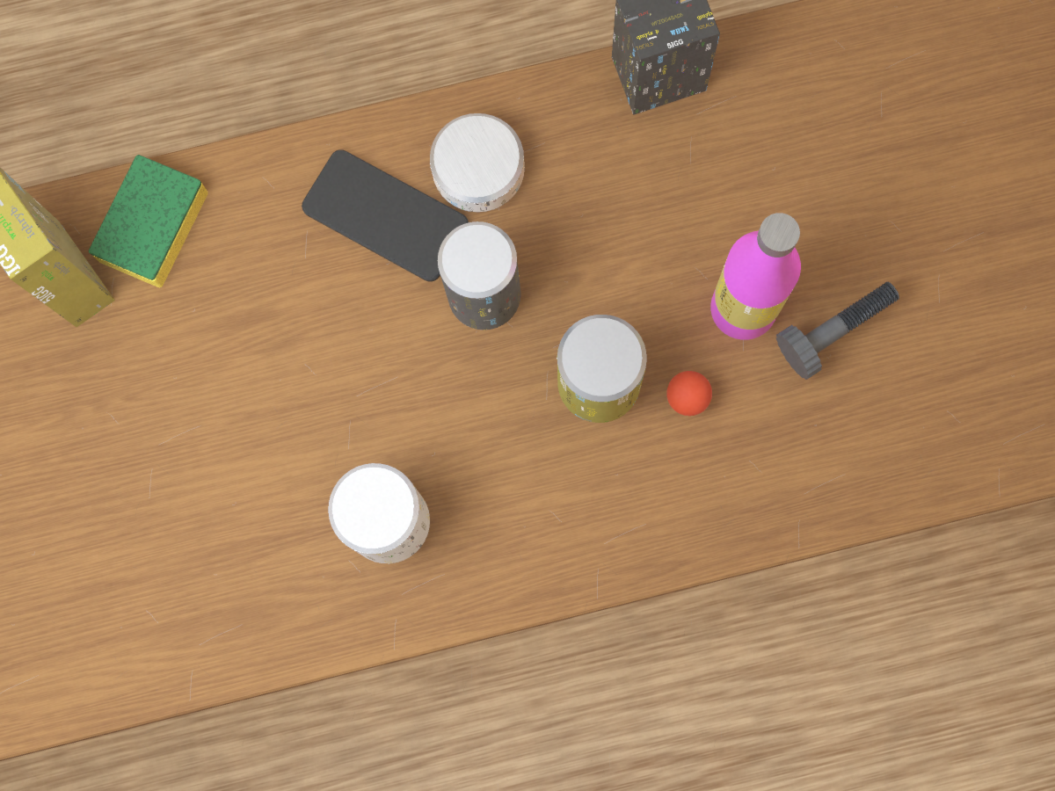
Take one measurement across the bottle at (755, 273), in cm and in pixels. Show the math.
Actual size ≈ 5.9 cm
Edge pixels: (727, 257), (790, 293)
Apparent size = √((790 - 727)² + (293 - 257)²) = 73 px
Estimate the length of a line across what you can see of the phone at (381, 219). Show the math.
Actual size ≈ 6.9 cm
Edge pixels: (366, 247), (402, 181)
Apparent size = √((402 - 366)² + (247 - 181)²) = 75 px
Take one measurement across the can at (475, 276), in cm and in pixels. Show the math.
Actual size ≈ 6.3 cm
Edge pixels: (444, 286), (517, 264)
Apparent size = √((517 - 444)² + (286 - 264)²) = 76 px
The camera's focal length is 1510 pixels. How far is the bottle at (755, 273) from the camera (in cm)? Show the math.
Depth = focal length · actual size / apparent size = 1510 · 5.9 / 73 = 122.0 cm
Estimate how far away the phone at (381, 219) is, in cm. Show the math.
Depth = focal length · actual size / apparent size = 1510 · 6.9 / 75 = 138.9 cm
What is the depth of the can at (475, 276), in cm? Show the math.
Depth = focal length · actual size / apparent size = 1510 · 6.3 / 76 = 125.2 cm
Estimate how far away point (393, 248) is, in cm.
137.1
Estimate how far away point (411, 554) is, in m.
1.31
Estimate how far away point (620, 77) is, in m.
1.40
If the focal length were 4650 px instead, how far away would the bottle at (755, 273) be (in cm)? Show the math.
Depth = focal length · actual size / apparent size = 4650 · 5.9 / 73 = 375.8 cm
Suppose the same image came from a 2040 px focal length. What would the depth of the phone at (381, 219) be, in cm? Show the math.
Depth = focal length · actual size / apparent size = 2040 · 6.9 / 75 = 187.7 cm
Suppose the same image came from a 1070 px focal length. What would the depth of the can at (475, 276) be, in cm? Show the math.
Depth = focal length · actual size / apparent size = 1070 · 6.3 / 76 = 88.7 cm
